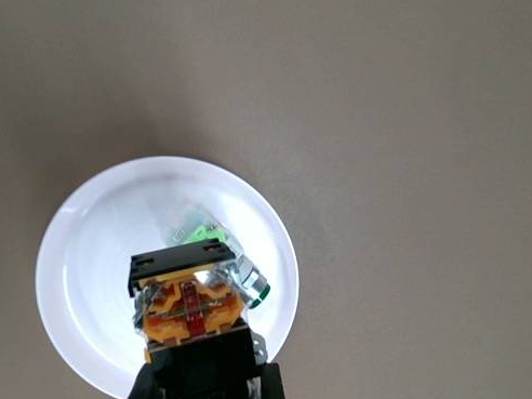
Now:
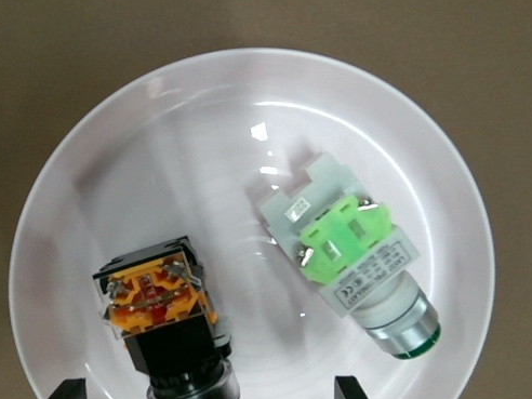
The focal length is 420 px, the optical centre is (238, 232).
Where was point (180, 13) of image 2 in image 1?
[107, 140]
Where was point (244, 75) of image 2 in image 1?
[143, 170]
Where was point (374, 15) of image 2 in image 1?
[211, 124]
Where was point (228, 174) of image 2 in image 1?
[146, 219]
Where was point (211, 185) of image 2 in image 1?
[138, 226]
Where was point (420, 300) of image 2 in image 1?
[253, 272]
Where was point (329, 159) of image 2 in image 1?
[192, 206]
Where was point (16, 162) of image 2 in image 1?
[34, 229]
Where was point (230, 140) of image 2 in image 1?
[144, 201]
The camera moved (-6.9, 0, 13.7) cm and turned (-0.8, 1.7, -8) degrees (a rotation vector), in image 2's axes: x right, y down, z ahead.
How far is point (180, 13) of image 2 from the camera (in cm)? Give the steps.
Match in image 1: (107, 140)
Lens distortion: small
Without the rotation = (107, 140) rotated by (0.8, -1.7, 8) degrees = (107, 115)
Disparity in y = 115 − 13 = 102 px
Pixels from centre = 115 − 232 = -117 px
Depth = (focal length × move down − pixels from centre × move ahead) ÷ disparity = (420 × 0 − (-117) × 13.7) ÷ 102 = (0 − (-1602.9)) ÷ 102 = 1602.9 ÷ 102 = 15.7 cm
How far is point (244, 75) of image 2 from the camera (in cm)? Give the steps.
Match in image 1: (143, 170)
Lens distortion: small
Without the rotation = (143, 170) rotated by (0.8, -1.7, 8) degrees = (140, 150)
Disparity in x = 140 − 244 = -104 px
Pixels from centre = 140 − 238 = -98 px
Depth = (focal length × move right − pixels from centre × move ahead) ÷ disparity = (420 × (-6.9) − (-98) × 13.7) ÷ (-104) = (-2898 − (-1342.6)) ÷ (-104) = -1555.4 ÷ (-104) = 15.0 cm
